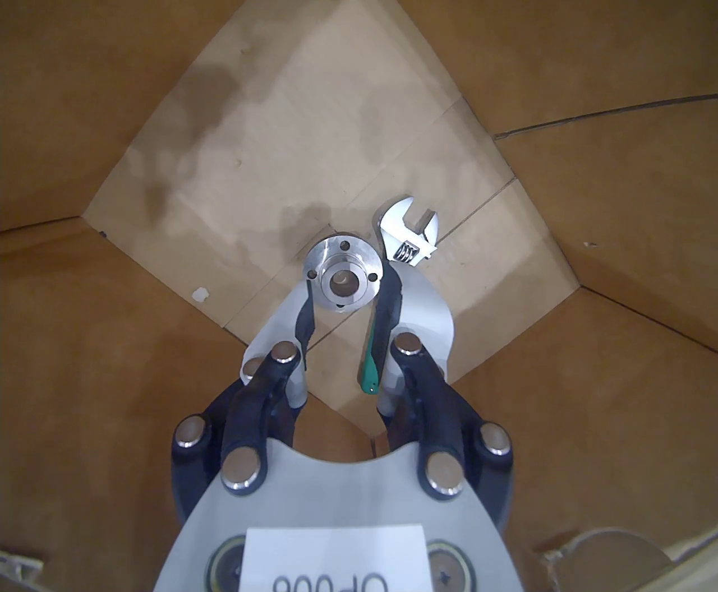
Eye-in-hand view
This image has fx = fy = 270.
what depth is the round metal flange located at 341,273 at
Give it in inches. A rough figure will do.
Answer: About 7 inches.
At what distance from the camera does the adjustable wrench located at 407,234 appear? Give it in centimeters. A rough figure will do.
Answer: I'd say 18 centimeters.
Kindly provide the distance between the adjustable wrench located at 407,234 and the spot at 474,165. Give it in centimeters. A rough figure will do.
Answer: Somewhere around 6 centimeters.
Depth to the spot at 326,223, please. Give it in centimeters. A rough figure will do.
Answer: Estimated at 18 centimeters.
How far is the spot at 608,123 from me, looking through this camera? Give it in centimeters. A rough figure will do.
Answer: Maybe 9 centimeters.
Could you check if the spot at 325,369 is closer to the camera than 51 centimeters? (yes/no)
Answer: Yes
